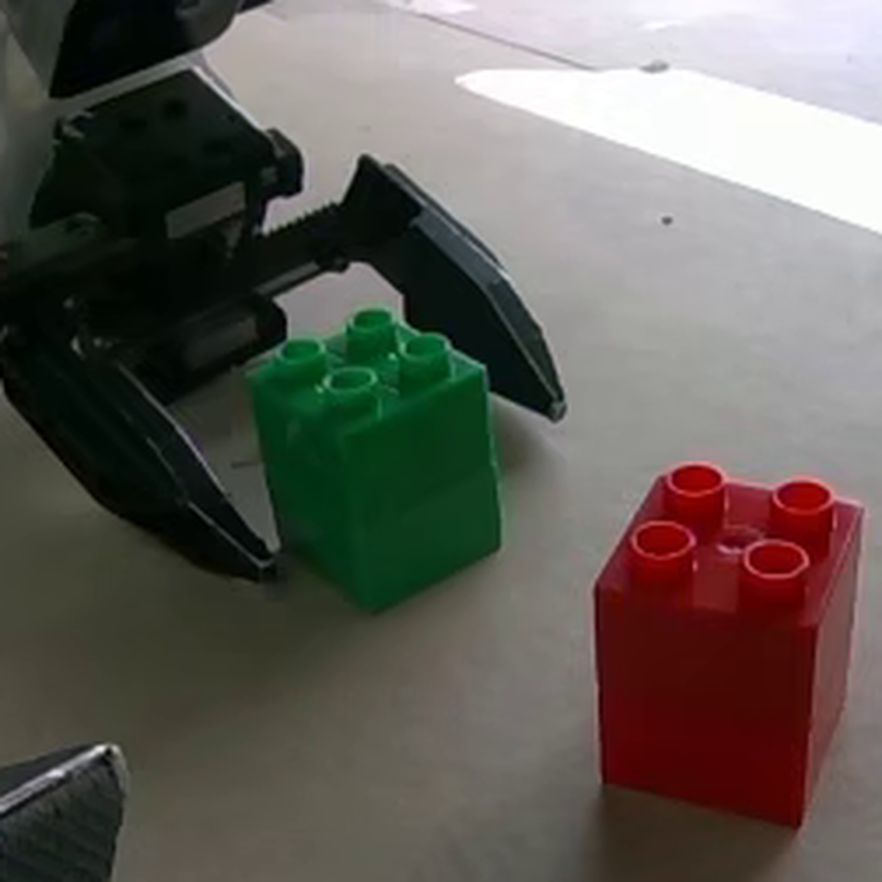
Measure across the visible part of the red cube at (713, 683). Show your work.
Physical size: about 4.7 cm
Opposite edges: (696, 803), (743, 484)
Size in pixels = sqrt((743 - 696)^2 + (803 - 484)^2) = 322 px
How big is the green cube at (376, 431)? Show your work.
Physical size: about 5.0 cm
Opposite edges: (354, 316), (409, 594)
Size in pixels = sqrt((409 - 354)^2 + (594 - 316)^2) = 283 px
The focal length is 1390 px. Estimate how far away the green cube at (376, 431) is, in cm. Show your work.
Distance from the camera = focal length * physical size / size in pixels = 1390 * 5.0 / 283 = 24.6 cm
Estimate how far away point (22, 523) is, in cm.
28.2
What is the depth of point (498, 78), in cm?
46.4
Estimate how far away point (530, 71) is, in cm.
46.8
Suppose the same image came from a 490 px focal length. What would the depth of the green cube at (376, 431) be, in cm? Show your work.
Distance from the camera = focal length * physical size / size in pixels = 490 * 5.0 / 283 = 8.7 cm
